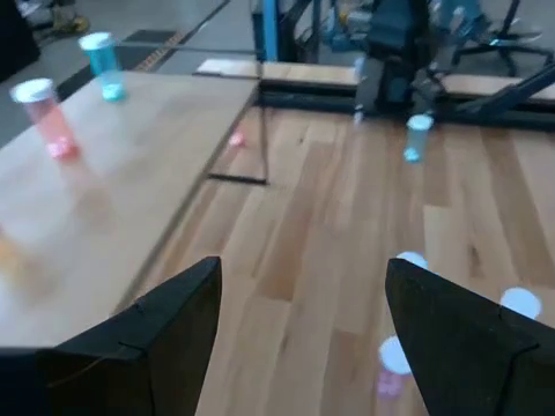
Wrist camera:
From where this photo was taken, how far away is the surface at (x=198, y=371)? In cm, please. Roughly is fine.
around 8 centimeters
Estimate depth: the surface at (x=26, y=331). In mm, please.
around 201 millimeters
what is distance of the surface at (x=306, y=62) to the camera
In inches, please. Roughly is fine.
around 94 inches
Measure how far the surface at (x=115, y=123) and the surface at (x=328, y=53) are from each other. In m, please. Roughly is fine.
around 2.39 meters
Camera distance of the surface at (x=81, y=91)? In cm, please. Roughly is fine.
around 41 centimeters
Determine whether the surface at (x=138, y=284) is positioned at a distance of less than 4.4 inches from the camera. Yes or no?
no
